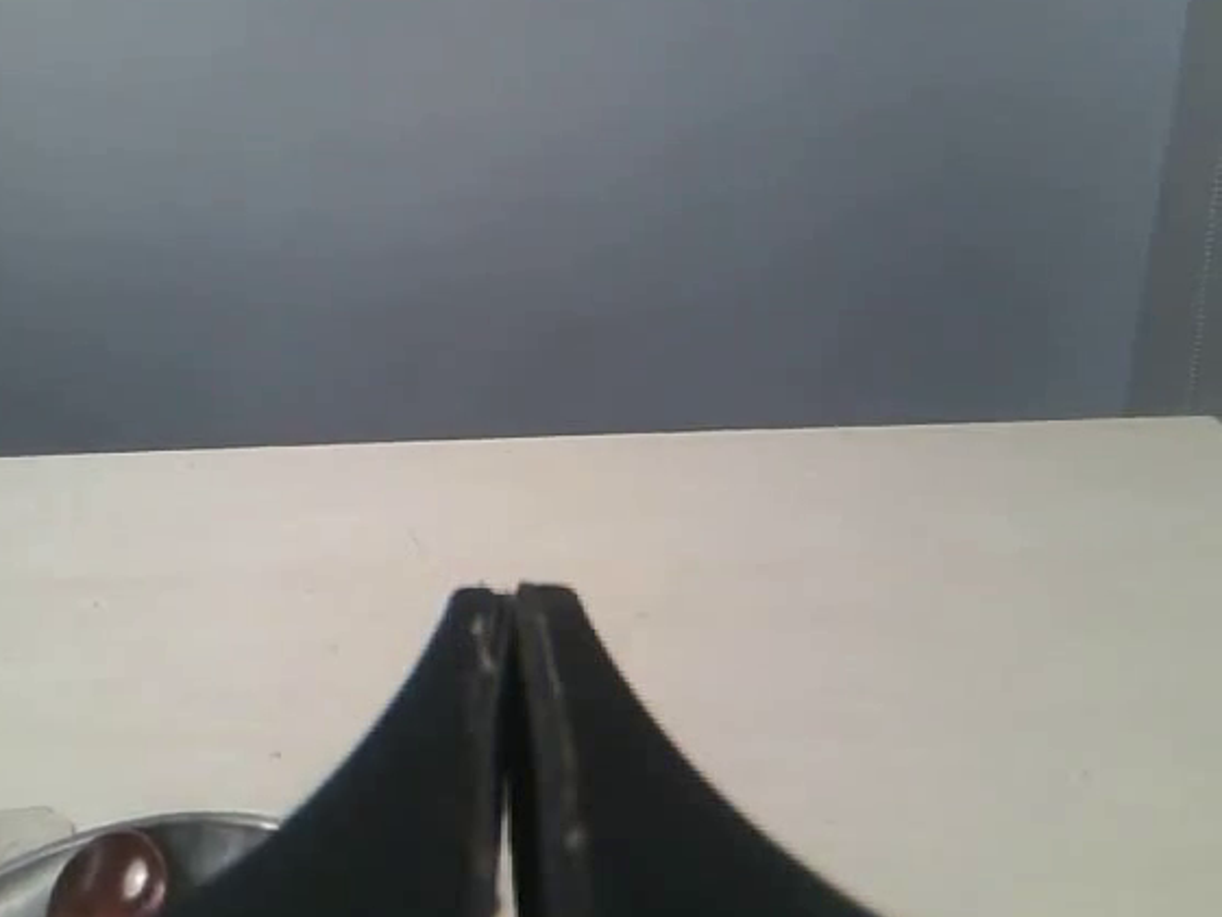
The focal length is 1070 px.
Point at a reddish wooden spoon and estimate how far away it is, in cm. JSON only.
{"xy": [112, 887], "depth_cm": 37.0}
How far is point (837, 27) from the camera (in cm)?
86.4
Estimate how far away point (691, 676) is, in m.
0.471
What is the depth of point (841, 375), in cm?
97.3
